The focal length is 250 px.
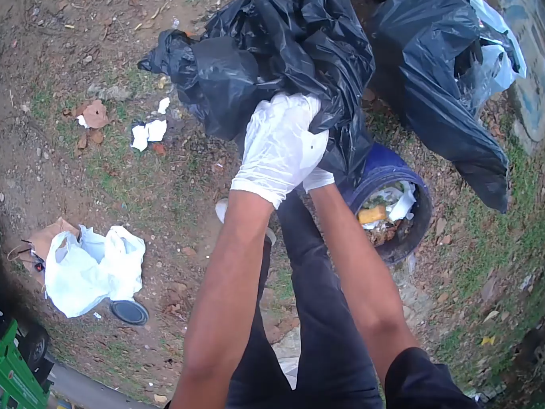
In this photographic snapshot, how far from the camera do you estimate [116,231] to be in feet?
3.12

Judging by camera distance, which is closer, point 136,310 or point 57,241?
point 57,241

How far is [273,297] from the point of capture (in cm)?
131.2

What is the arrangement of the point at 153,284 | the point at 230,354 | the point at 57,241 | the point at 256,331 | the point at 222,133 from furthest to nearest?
the point at 153,284 → the point at 57,241 → the point at 256,331 → the point at 222,133 → the point at 230,354

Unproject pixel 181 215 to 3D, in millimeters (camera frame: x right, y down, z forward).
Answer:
(-396, 47, 1024)

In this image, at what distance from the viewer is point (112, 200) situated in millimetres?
949

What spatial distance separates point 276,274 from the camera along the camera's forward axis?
124.0 centimetres

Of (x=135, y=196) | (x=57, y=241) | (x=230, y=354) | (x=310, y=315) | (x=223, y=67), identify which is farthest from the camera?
(x=135, y=196)

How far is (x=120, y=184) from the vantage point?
92.3cm

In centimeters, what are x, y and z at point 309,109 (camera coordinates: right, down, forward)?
(4.2, -10.3, 25.1)

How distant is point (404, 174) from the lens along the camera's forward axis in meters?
0.51

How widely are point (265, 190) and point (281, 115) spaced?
81 millimetres

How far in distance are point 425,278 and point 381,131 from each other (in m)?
1.04

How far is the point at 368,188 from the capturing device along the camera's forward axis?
53.1 cm

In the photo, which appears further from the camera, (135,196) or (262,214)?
(135,196)

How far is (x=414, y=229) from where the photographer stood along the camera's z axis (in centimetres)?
62.5

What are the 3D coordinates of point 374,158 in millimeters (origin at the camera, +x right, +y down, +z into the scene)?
(257, -117, 574)

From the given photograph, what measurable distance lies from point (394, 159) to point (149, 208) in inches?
38.20

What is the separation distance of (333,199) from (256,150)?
162mm

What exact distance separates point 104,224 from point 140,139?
521 millimetres

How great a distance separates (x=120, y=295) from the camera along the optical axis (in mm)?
1104

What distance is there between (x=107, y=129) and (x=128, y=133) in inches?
3.95

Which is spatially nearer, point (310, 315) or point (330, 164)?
point (330, 164)
